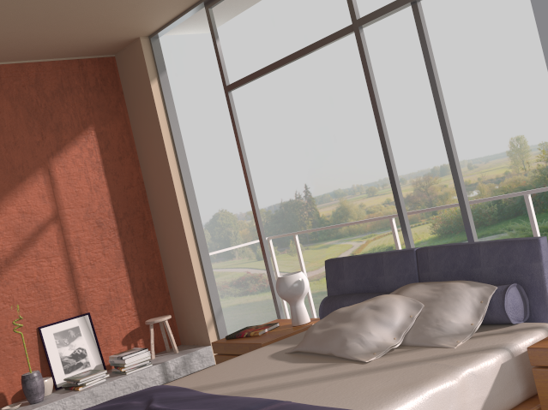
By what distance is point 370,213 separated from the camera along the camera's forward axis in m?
23.7

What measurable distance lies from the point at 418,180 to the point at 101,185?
17440mm

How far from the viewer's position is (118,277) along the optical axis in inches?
284

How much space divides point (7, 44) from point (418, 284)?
4148 millimetres

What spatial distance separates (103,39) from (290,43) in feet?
57.3

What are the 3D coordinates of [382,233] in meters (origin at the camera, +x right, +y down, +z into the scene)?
(3.38, 0.89, 23.68)

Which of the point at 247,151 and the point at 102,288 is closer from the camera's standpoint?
the point at 102,288

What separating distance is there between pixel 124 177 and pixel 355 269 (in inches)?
134

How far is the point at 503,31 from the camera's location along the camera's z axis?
76.3 feet

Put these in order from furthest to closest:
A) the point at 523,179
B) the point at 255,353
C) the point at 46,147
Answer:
the point at 523,179, the point at 46,147, the point at 255,353

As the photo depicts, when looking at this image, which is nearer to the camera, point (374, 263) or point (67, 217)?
point (374, 263)

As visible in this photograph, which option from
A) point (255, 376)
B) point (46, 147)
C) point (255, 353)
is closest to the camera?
point (255, 376)

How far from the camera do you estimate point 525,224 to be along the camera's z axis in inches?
918

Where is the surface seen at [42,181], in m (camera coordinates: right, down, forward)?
(-2.05, -0.22, 6.94)

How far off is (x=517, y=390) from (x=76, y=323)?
4664mm

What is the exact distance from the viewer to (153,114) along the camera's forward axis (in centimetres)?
706

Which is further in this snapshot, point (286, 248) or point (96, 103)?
point (286, 248)

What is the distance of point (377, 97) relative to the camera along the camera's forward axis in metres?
4.85

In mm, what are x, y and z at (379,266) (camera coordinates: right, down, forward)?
(624, 365, 4477)

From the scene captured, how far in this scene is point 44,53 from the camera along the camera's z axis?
6873mm

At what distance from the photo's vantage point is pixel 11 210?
22.2 ft

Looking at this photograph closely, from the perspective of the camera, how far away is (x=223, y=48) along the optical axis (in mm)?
23960

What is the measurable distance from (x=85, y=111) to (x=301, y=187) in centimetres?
1682
